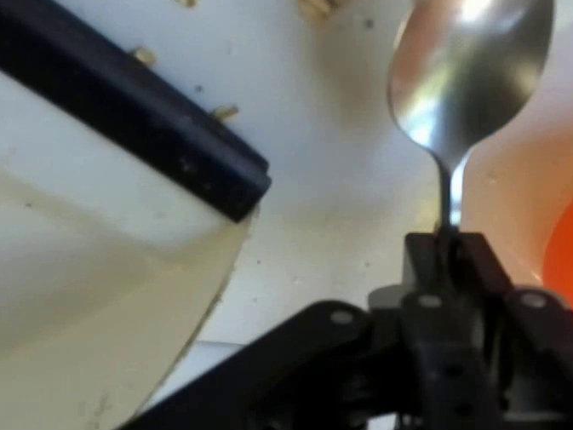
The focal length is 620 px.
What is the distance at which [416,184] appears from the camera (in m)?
0.179

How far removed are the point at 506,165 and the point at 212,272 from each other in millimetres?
90

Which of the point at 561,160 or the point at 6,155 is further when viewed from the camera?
the point at 561,160

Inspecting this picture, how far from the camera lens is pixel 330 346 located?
11.1 cm

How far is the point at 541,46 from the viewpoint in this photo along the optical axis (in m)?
0.136

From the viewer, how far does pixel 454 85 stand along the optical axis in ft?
0.460

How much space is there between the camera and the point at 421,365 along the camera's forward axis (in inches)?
3.83

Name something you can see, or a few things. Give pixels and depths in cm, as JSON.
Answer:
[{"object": "spoon", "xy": [475, 38], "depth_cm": 13.5}]

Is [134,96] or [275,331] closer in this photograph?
[275,331]

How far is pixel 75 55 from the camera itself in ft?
0.442

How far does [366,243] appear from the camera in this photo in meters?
0.193

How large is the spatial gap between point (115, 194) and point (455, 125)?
0.085 m

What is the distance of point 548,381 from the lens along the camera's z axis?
10.1cm

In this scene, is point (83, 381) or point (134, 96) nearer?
point (134, 96)

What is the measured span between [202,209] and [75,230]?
34 mm

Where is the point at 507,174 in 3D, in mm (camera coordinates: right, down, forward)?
(66, -12, 182)

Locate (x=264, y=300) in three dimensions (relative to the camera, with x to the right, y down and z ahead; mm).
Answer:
(-7, 27, 203)

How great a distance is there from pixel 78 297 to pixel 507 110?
12.7cm
